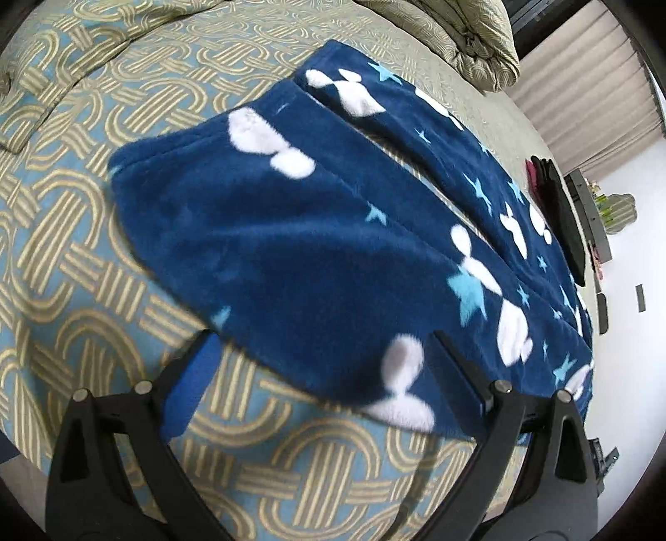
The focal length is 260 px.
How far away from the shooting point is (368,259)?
14.1cm

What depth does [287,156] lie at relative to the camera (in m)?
0.146

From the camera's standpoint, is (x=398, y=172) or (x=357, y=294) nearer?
(x=357, y=294)

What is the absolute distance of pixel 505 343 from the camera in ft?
0.552

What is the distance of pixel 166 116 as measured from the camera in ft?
0.440

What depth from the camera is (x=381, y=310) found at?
0.134 metres

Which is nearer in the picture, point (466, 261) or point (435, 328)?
point (435, 328)

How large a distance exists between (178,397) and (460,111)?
54.2 centimetres

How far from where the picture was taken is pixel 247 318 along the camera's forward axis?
10.9 cm

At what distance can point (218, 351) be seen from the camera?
0.339ft

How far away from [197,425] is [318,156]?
17.0 centimetres

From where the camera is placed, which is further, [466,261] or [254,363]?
[466,261]

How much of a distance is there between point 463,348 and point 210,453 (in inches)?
6.39

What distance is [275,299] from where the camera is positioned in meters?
0.117

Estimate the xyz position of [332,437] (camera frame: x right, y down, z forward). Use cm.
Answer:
(0.5, 9.1, 11.3)

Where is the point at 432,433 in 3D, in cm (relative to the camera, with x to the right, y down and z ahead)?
(7.5, 11.5, 13.5)

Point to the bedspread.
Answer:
(83, 258)

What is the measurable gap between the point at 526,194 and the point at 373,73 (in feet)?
1.302
